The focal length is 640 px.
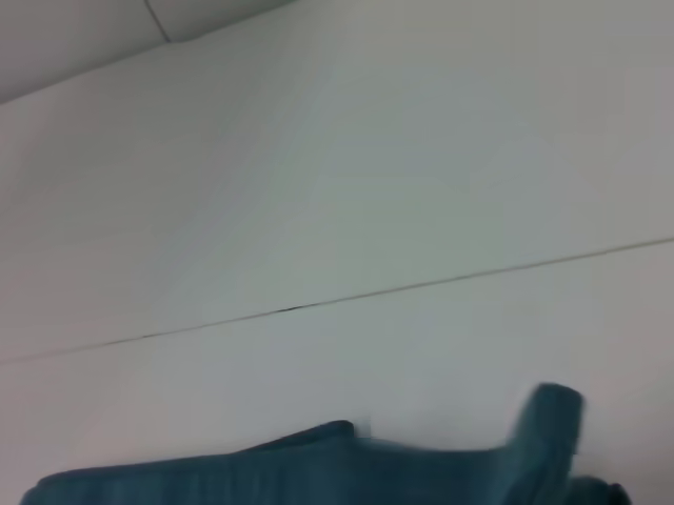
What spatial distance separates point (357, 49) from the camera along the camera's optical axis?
64.6 cm

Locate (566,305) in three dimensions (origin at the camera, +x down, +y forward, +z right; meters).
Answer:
(0.026, 0.323, 0.112)

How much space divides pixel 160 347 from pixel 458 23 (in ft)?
1.32

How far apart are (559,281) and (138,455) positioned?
0.25 meters

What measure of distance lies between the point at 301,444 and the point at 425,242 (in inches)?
5.83

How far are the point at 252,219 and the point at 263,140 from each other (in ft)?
0.39

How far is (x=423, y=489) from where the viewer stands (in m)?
0.27

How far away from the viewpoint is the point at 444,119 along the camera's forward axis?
0.49 m

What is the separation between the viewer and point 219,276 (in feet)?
1.50

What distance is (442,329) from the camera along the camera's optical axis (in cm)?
34.2

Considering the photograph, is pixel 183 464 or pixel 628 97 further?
pixel 628 97

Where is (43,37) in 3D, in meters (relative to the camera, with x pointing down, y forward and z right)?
(-0.313, 0.930, -0.433)

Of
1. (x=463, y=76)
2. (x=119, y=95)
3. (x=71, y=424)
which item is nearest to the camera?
(x=71, y=424)

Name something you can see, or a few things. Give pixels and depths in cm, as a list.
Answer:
- shirt [316,467]: 29.8 cm

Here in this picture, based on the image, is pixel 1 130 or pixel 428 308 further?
pixel 1 130

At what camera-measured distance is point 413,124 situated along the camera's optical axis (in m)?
0.50

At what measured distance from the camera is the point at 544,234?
14.34 inches

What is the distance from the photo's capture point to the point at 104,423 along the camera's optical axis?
1.283 ft
